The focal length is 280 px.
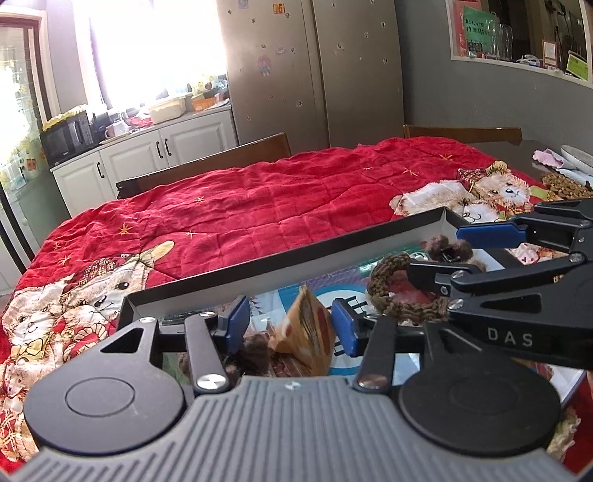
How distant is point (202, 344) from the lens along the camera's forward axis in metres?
0.08

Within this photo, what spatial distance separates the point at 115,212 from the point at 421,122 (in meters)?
1.47

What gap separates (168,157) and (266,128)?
69.6 centimetres

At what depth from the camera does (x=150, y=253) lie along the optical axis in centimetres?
32.2

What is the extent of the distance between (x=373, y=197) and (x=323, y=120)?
41.59 inches

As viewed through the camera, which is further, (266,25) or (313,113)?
(313,113)

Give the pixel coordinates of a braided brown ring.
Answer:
(397, 293)

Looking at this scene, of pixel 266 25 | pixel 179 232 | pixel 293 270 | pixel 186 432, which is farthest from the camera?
pixel 266 25

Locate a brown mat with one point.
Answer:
(563, 181)

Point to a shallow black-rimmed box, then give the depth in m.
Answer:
(334, 256), 0.238 m

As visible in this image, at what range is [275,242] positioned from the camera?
0.30 meters

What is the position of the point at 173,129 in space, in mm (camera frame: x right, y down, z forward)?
(-722, -634, 1462)

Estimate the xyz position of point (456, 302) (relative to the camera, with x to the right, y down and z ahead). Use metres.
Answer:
(0.070, 0.029, 0.101)

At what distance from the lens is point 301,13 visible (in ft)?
3.21

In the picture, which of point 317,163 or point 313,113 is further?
point 313,113

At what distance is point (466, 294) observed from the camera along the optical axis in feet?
0.36

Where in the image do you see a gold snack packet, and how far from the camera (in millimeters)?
[308, 334], 146 millimeters

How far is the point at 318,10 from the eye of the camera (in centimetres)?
97.8

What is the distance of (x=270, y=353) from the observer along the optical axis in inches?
6.64

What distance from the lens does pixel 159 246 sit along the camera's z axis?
1.080ft

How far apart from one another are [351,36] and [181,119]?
1063 mm
